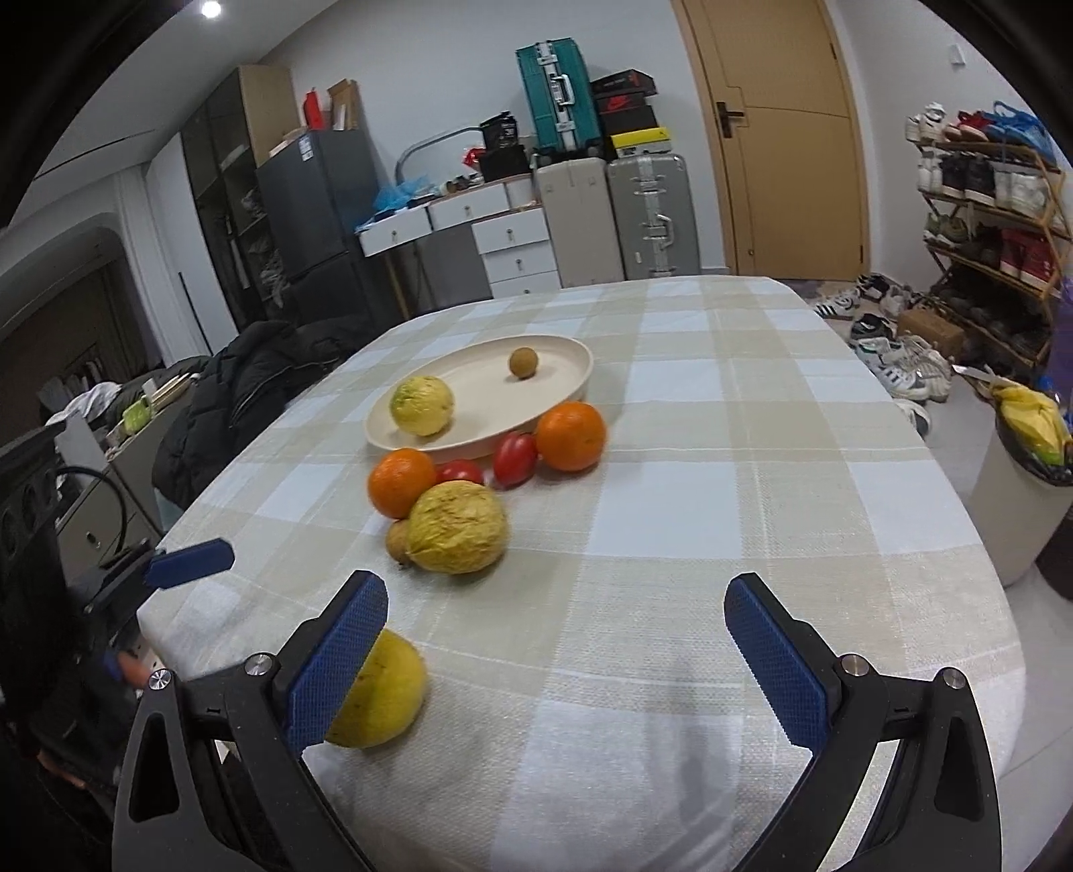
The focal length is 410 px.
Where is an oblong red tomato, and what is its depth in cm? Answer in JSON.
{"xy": [516, 455], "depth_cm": 24.5}
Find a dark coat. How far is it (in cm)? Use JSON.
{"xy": [247, 386], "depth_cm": 68.5}
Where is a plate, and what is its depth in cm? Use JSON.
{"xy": [493, 404], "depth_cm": 34.4}
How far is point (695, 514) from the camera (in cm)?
20.3
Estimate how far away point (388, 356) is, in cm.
55.5
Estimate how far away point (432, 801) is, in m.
0.110
